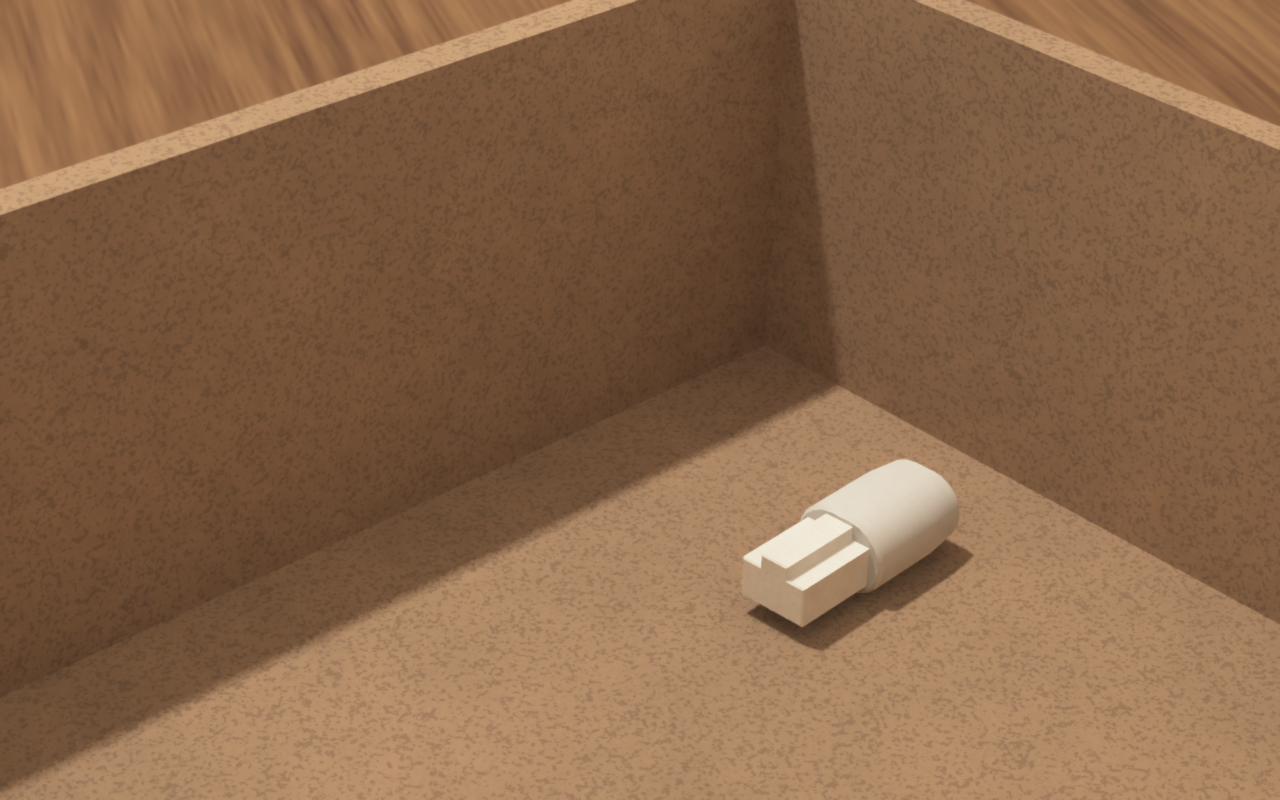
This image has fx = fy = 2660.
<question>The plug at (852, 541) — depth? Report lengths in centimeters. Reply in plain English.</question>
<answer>From the lens, the plug at (852, 541) is about 38.8cm away.</answer>
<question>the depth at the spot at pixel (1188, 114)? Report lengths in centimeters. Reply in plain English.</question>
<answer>From where the picture was taken, the spot at pixel (1188, 114) is about 37.1cm away.</answer>
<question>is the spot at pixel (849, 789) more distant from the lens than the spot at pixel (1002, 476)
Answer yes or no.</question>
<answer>no</answer>
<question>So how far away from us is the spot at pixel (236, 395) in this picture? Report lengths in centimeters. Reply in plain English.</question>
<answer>In this image, the depth of the spot at pixel (236, 395) is roughly 37.5cm.</answer>
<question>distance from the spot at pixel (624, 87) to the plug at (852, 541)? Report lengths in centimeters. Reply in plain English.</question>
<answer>The plug at (852, 541) lies at a distance from the spot at pixel (624, 87) of about 7.8cm.</answer>
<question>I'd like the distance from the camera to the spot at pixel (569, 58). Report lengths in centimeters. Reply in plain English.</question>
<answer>The camera's distance to the spot at pixel (569, 58) comes out to 39.4cm.</answer>
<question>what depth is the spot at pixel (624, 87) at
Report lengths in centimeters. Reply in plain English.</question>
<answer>The z-distance from the camera to the spot at pixel (624, 87) is 40.5cm.</answer>
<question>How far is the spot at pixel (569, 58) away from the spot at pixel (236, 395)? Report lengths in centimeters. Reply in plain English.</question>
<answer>Between the spot at pixel (569, 58) and the spot at pixel (236, 395), the distance is 7.1cm.</answer>
